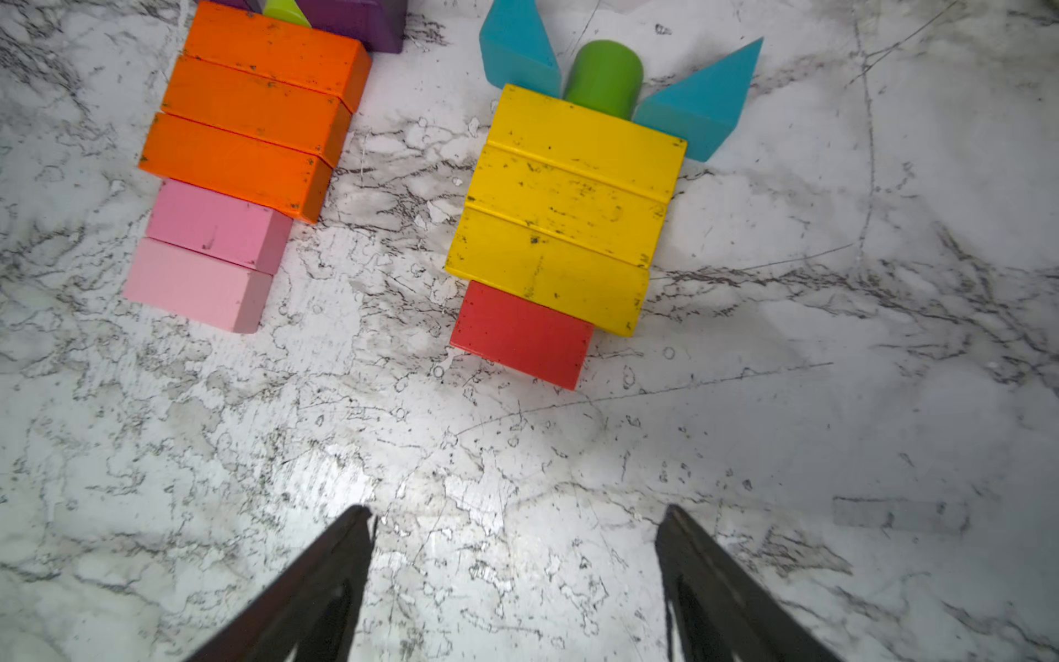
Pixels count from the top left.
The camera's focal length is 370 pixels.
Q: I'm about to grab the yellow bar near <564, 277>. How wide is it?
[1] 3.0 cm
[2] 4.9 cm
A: 1
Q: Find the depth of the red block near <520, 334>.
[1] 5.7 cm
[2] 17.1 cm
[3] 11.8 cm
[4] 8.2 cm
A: 2
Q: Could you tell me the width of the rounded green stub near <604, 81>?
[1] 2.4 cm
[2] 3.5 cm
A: 2
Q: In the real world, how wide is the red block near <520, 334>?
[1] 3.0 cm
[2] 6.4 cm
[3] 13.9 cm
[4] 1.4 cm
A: 1
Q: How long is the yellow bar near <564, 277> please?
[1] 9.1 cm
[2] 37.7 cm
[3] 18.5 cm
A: 1
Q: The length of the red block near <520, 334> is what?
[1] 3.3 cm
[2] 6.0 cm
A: 2
